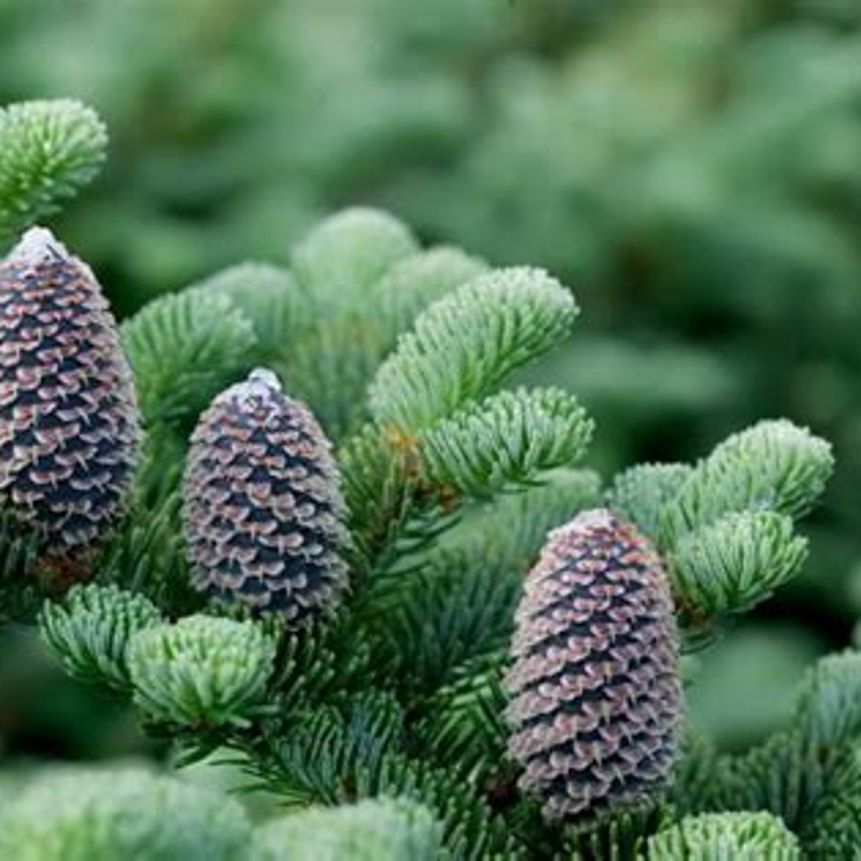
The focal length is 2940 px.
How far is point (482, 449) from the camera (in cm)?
60.8
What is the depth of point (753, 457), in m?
0.626
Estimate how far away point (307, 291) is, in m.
0.756
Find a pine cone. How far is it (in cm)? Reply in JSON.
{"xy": [53, 397], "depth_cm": 59.9}
